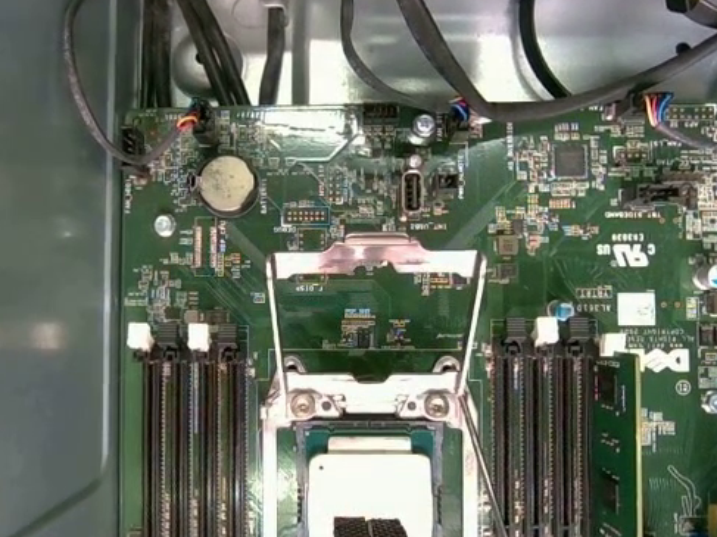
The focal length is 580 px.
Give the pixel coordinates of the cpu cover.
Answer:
(376, 249)

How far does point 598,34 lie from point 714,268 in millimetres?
99

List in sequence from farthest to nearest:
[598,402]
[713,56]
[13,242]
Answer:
1. [713,56]
2. [598,402]
3. [13,242]

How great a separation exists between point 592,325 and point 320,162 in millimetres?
110

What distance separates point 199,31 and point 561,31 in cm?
14.0

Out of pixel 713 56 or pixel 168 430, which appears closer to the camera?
pixel 168 430

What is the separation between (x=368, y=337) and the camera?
0.208 metres

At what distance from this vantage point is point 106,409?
197 millimetres

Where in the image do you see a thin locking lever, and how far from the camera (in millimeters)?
(495, 503), 201 millimeters

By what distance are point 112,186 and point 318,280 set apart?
8.2cm

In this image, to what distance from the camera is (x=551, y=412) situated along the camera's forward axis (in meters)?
0.203

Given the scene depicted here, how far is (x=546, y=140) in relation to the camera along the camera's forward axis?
0.215m

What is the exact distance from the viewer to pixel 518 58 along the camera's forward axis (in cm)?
23.1

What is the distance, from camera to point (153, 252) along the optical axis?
0.210 m

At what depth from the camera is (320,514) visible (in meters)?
0.194

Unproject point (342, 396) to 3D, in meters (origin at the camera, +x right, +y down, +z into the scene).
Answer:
(-0.006, 0.044, 0.200)

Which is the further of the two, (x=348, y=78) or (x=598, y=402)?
(x=348, y=78)

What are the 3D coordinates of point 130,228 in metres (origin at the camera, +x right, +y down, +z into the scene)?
(-0.084, -0.015, 0.211)

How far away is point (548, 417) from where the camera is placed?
203 millimetres
